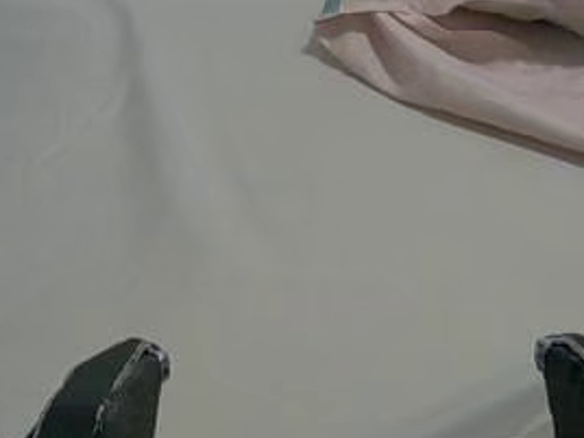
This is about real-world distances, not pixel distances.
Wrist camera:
need distance the spot at pixel x=565, y=31 to the spot at pixel x=578, y=27
Answer: roughly 0.020 m
how far apart the spot at pixel x=251, y=227 and the spot at pixel x=29, y=166
Answer: Approximately 0.178 m.
At what distance from the camera does the spot at pixel x=578, y=27 appear?
Answer: The spot at pixel x=578, y=27 sits about 0.561 m away.
Guess how far the spot at pixel x=456, y=18 is from the lens.
Answer: About 0.583 m.
What's the z-distance of the spot at pixel x=576, y=81 from the camera?
Answer: I'd say 0.558 m.
Depth to the spot at pixel x=447, y=90, please.
Answer: Roughly 0.558 m.
